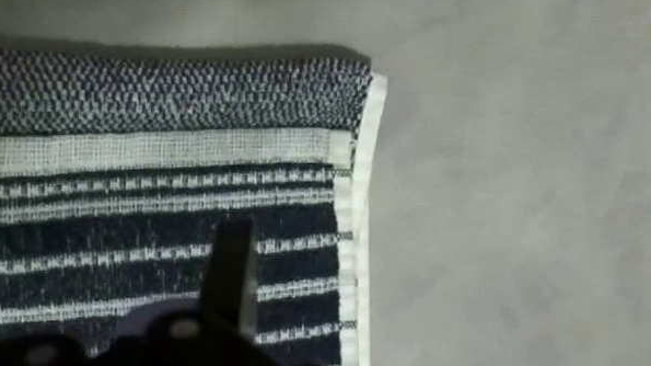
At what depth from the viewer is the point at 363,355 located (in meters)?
0.350

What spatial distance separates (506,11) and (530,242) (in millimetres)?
109

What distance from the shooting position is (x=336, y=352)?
33.3 centimetres

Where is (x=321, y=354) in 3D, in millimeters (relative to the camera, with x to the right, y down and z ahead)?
(-2, 70, 331)

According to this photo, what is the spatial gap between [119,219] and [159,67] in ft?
0.190

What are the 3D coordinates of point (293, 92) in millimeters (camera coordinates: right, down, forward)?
(-12, -35, 311)

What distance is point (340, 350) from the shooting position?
1.093ft

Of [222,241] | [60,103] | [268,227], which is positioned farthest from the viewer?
[268,227]

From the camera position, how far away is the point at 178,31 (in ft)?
1.025

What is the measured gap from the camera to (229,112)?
30.3cm

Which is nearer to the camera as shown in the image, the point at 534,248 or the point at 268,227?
the point at 268,227

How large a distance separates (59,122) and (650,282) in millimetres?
299

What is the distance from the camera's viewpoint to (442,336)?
371 millimetres

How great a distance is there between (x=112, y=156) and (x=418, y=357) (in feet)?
0.549

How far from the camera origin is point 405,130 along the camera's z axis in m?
0.351

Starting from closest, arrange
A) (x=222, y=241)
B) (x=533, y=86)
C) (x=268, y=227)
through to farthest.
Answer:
1. (x=222, y=241)
2. (x=268, y=227)
3. (x=533, y=86)

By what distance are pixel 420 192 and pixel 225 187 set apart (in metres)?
0.094

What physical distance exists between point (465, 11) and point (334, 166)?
96 mm

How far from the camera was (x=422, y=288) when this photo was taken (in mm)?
364

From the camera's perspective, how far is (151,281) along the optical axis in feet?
0.991

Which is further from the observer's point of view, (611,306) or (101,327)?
(611,306)

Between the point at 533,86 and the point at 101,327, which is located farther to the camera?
the point at 533,86

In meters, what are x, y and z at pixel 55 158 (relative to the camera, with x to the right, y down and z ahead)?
(-0.096, -0.009, 0.285)
